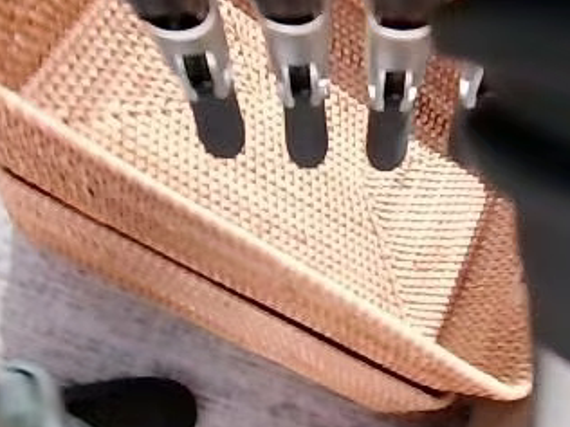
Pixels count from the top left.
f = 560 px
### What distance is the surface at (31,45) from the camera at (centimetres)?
40.7 centimetres

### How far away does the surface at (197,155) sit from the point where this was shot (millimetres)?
478 millimetres

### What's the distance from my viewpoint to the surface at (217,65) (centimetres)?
15.4 centimetres

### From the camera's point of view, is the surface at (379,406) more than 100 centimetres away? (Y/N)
N

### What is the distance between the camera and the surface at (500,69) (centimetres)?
7.0 centimetres

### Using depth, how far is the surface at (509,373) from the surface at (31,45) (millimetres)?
377 millimetres

